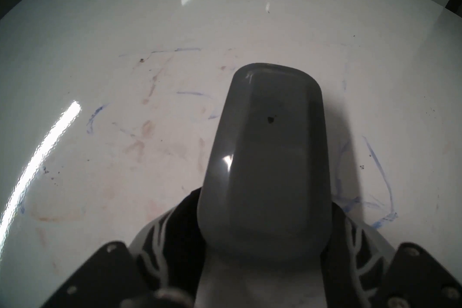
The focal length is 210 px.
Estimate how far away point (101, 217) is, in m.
0.098
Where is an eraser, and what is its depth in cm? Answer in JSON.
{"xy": [265, 153], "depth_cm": 9.9}
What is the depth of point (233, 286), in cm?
9.2
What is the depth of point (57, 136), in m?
0.117
